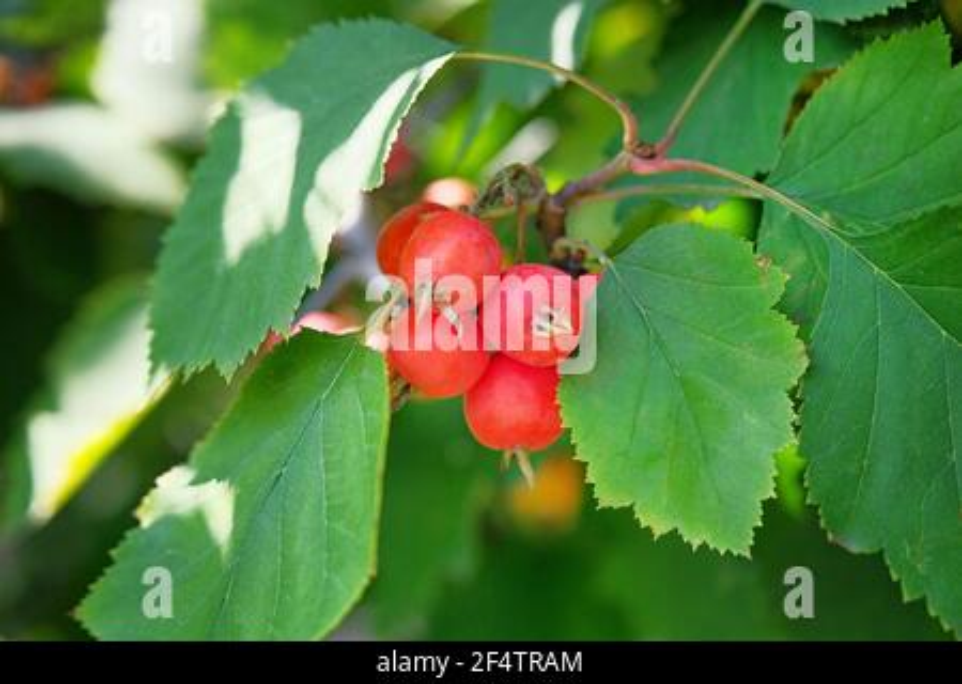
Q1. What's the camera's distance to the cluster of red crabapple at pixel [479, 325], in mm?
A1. 344 millimetres

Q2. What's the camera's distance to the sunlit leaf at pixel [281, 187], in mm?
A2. 361 millimetres

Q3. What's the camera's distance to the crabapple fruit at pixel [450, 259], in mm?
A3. 338 millimetres

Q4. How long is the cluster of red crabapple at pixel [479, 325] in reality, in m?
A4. 0.041 metres

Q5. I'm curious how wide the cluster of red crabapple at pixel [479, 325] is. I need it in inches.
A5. 1.1 inches

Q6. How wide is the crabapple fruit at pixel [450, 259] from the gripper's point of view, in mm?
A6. 15 millimetres

